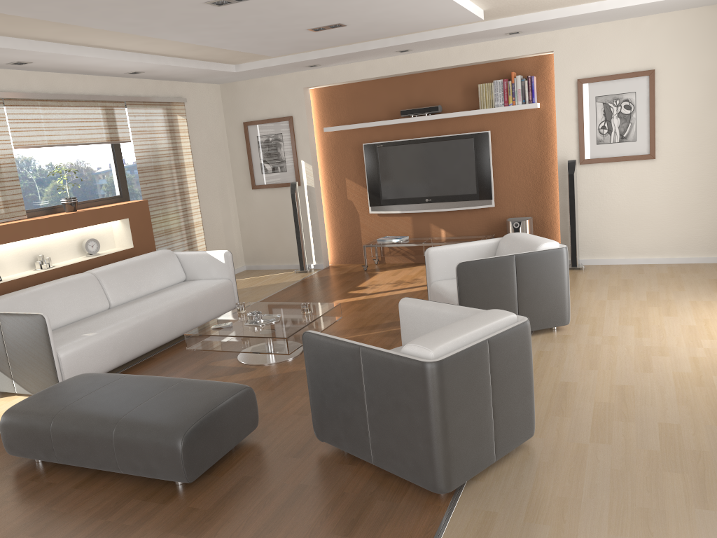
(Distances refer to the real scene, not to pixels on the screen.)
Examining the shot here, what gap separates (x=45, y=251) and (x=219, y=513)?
408 centimetres

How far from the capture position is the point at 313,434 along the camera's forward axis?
11.5 ft

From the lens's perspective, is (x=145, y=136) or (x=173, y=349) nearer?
(x=173, y=349)

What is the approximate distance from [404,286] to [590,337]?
98.9 inches

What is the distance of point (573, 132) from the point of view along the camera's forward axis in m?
6.64

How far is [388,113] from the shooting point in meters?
7.65

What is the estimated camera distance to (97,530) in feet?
9.15

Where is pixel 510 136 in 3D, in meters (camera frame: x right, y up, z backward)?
(1.75, 1.53, -7.14)

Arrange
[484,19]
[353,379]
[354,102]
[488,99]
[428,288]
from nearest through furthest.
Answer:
[353,379], [428,288], [484,19], [488,99], [354,102]

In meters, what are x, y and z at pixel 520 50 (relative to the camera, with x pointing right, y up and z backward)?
(1.74, 2.34, -6.66)

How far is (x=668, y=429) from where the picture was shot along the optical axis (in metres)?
3.16

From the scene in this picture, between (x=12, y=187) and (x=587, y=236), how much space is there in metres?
5.72

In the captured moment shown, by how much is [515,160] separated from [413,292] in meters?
2.08

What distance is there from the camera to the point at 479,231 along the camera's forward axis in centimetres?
754

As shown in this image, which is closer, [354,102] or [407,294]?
[407,294]

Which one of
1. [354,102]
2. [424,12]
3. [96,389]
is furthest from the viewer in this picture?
[354,102]

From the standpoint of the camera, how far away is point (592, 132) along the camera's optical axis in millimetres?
6560

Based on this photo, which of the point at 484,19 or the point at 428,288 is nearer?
the point at 428,288

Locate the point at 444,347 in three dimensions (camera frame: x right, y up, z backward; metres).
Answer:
(0.37, -0.34, -2.68)

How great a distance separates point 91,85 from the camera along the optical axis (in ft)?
20.5

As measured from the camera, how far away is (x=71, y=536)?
2763mm

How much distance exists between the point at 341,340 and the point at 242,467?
2.91 ft

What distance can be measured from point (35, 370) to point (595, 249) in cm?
554
